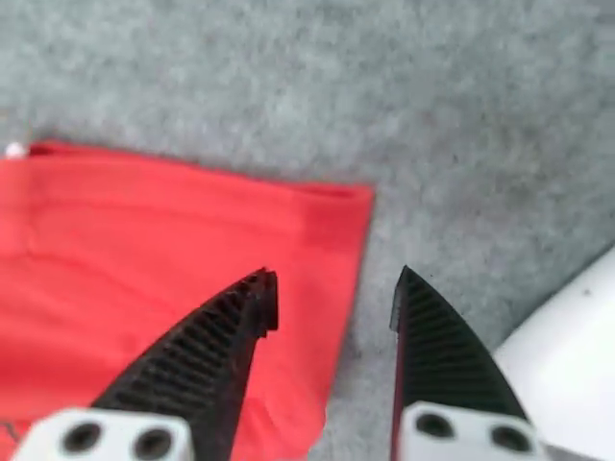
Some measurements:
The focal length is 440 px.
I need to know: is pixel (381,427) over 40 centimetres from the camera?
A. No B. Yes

A

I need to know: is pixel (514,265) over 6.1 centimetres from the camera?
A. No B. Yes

B

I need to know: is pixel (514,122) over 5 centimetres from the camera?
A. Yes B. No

A

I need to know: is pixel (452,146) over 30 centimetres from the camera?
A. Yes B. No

B

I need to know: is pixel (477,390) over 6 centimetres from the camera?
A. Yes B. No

A

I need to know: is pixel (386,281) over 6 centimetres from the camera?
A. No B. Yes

B

